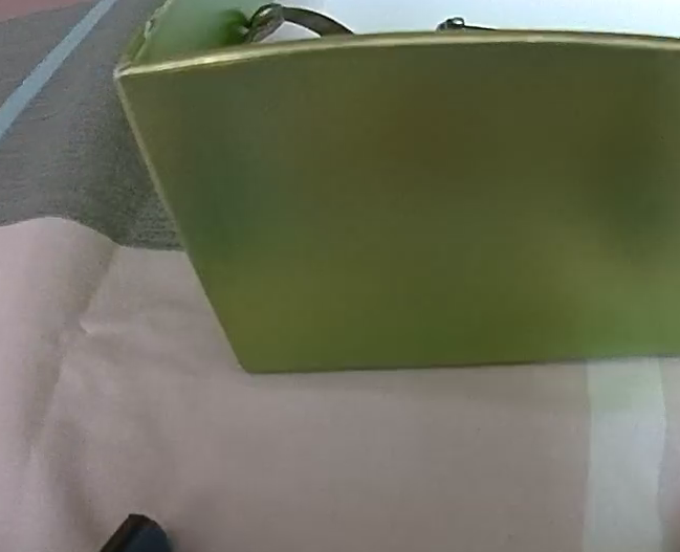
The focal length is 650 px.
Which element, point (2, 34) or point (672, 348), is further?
point (2, 34)

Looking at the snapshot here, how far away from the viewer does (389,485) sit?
11.1 cm

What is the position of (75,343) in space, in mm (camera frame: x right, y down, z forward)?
(-60, 14, 137)

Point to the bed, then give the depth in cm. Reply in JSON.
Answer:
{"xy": [388, 511], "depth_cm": 10.7}

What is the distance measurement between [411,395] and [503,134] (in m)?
0.059

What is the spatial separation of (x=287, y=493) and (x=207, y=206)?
0.174ft

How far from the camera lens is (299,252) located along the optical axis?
102 mm

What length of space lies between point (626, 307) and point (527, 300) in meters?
0.019

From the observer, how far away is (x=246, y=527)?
10.9 cm

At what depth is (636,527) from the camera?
0.098 m

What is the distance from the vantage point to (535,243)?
96mm

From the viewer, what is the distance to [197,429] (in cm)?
12.3

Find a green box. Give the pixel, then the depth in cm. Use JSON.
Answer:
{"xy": [640, 219], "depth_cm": 9.0}

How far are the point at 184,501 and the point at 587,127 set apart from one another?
9.4cm

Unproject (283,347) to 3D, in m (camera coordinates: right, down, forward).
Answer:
(-0.011, 0.013, 0.122)

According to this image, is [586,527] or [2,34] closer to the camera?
[586,527]

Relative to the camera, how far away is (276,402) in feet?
0.410

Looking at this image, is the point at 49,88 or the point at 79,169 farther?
the point at 49,88

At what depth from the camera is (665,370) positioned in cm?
11.7
